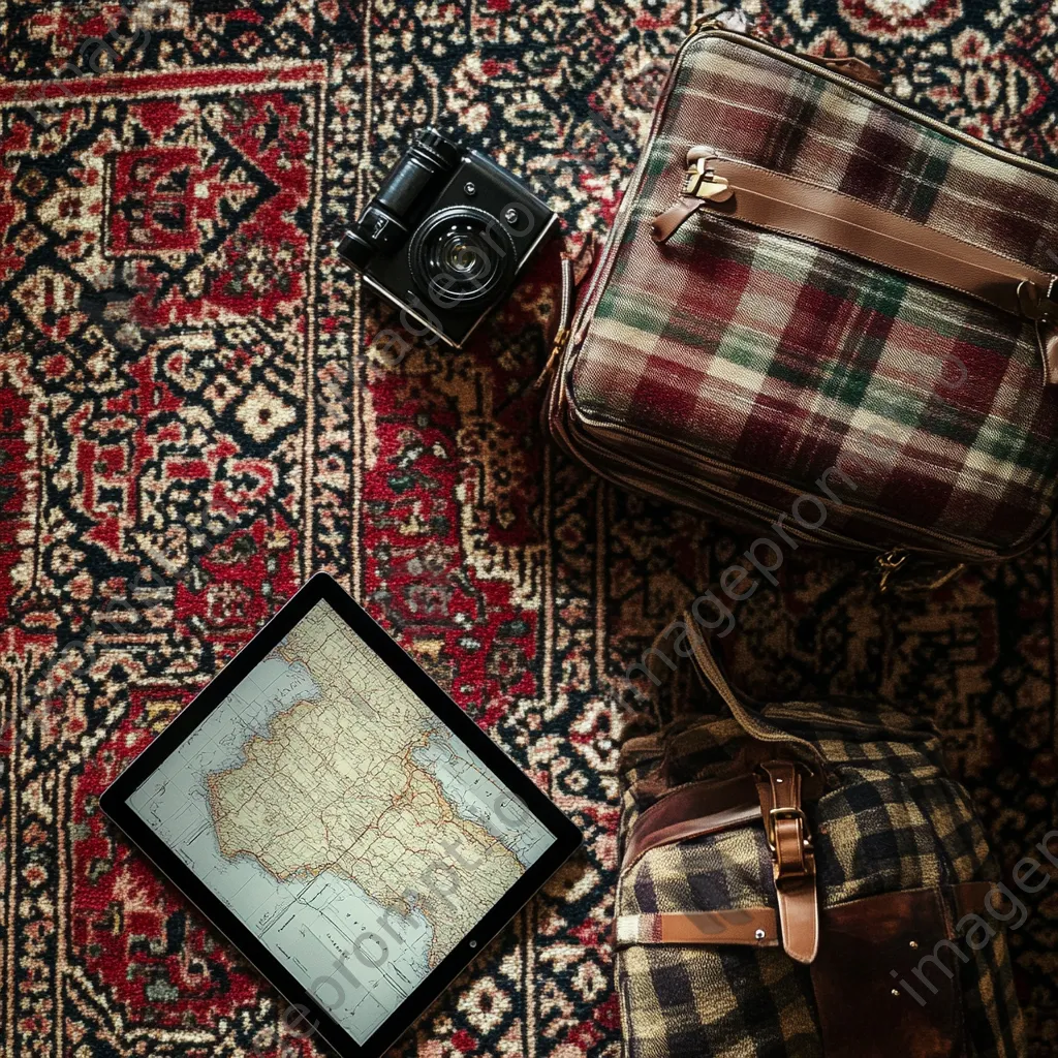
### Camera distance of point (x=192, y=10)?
~100.3 centimetres.

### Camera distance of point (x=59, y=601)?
~98.9 centimetres.

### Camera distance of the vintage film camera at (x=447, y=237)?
~93.3 centimetres.

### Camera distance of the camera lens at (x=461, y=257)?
~93.7 centimetres.

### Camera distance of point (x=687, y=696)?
~97.0 centimetres.

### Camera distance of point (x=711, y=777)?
~90.8 centimetres.

